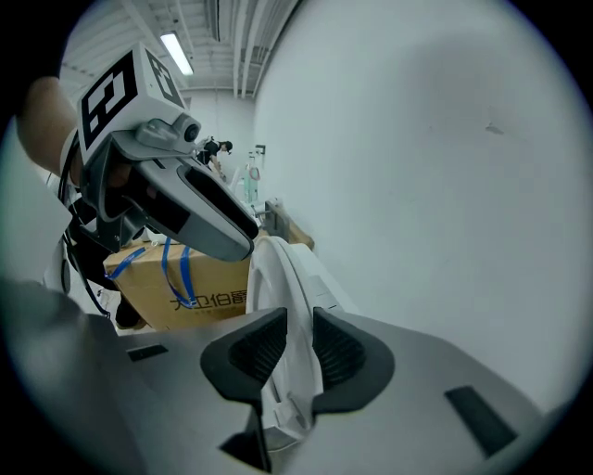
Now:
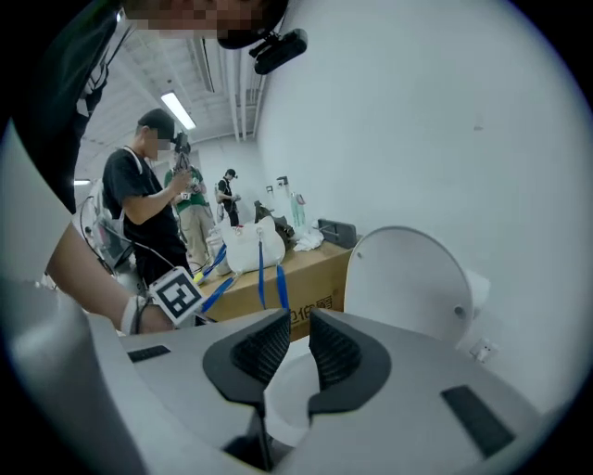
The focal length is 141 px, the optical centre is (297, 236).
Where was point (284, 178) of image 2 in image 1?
[263, 147]
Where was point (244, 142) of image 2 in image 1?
[241, 100]
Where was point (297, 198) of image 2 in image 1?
[251, 172]
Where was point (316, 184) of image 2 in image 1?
[282, 161]
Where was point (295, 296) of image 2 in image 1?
[204, 282]
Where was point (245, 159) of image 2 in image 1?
[237, 118]
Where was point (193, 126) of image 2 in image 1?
[190, 72]
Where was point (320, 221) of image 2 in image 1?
[266, 203]
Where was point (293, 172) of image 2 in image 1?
[270, 142]
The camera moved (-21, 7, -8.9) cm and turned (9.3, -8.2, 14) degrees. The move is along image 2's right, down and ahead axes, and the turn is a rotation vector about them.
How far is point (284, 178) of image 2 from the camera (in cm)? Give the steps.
In image 1: (263, 147)
Lens distortion: too large to triangulate
Depth ≈ 169.8 cm
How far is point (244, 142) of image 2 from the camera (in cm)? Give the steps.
In image 1: (241, 100)
Lens distortion: too large to triangulate
Depth ≈ 317.9 cm
